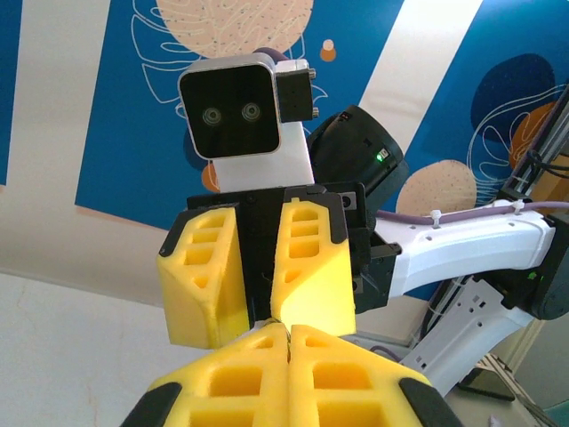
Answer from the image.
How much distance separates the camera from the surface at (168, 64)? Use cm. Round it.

Approx. 55 cm.

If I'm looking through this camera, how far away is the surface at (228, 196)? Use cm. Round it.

Approx. 17 cm.

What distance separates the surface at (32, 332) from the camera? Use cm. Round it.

Approx. 51 cm.

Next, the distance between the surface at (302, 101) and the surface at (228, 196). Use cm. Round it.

Approx. 6 cm.

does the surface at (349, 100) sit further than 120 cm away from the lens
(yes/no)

No.

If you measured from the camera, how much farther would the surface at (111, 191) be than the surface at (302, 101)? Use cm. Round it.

Approx. 46 cm.

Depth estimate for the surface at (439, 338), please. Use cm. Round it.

Approx. 44 cm.

